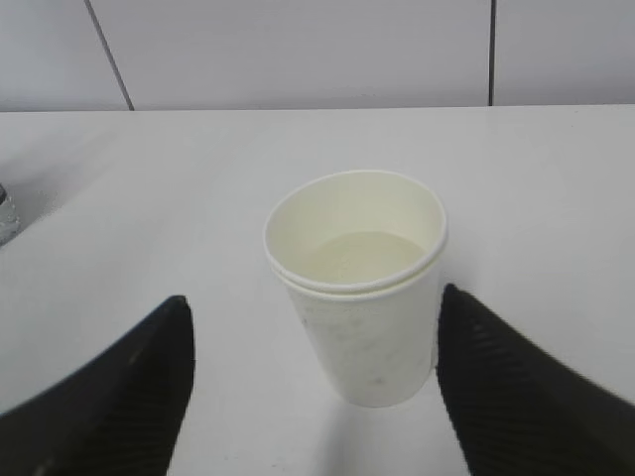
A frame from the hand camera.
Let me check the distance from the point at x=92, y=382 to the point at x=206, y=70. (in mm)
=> Looks like 490 millimeters.
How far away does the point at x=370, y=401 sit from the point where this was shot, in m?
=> Depth: 0.220 meters.
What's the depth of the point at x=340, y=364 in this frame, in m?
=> It's about 0.204 meters away.
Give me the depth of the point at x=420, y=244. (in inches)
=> Depth: 8.7 inches.
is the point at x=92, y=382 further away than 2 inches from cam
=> Yes
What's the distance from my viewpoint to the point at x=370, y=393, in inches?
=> Looks like 8.5 inches.
